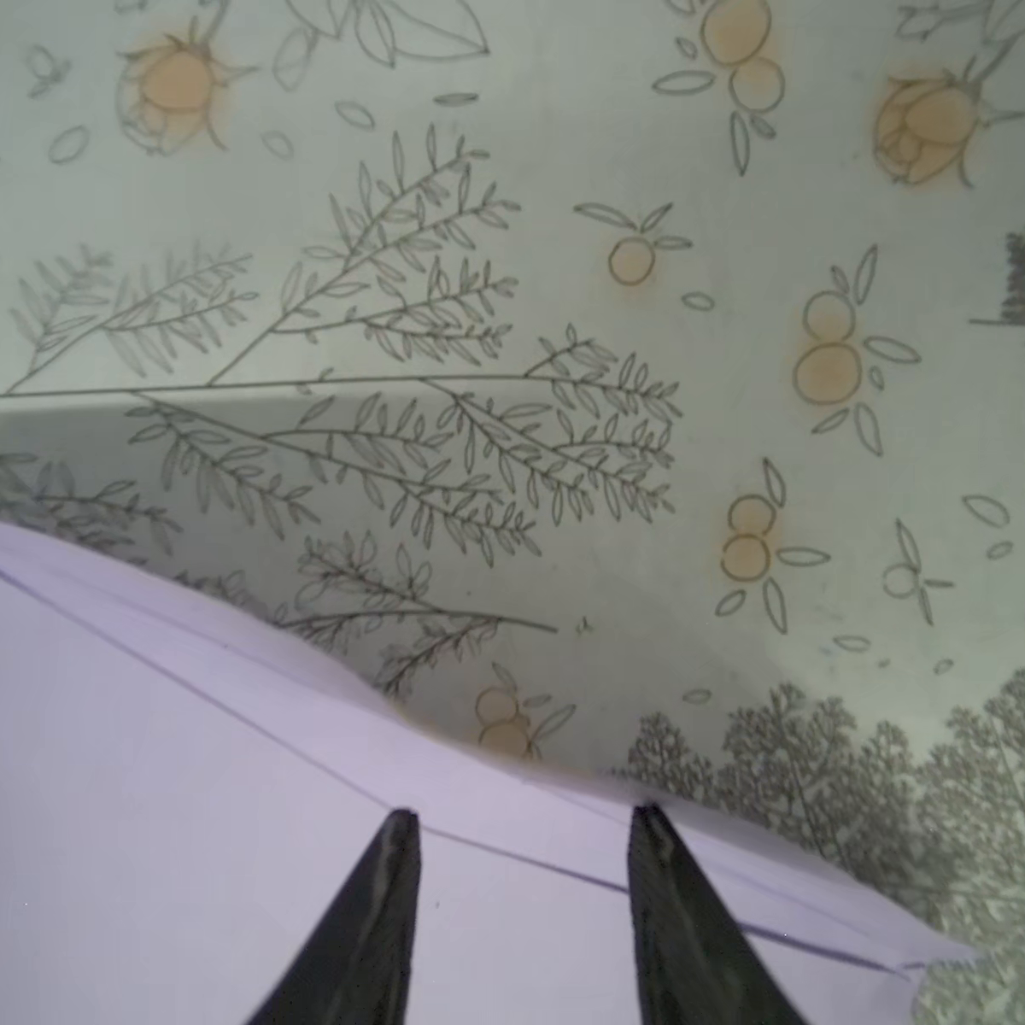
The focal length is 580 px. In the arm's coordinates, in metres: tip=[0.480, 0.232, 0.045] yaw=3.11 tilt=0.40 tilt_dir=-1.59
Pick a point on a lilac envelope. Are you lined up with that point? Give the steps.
Lilac envelope: at (148, 774)
Where the gripper would land: (529, 765)
Offset right in the image ≈ -0.080 m
Offset up in the image ≈ -0.003 m
Image right, in the arm's axes = (cos(yaw), sin(yaw)) = (cos(3.11), sin(3.11)) = (-1.000, 0.032)
Image up, in the arm's axes = (-sin(yaw), cos(yaw)) = (-0.032, -1.000)
Move = offset right × image right + offset up × image up = -0.080 × (-1.000, 0.032) + (-0.003) × (-0.032, -1.000) = (0.080, 0.000) m
New position = tip + move = (0.480, 0.232) + (0.080, 0.000) = (0.560, 0.232) m
Length of the move = √(0.080² + 0.000²) = 0.080 m
Lined up (within 0.02 m)? 0.080 ≥ 0.02, so no
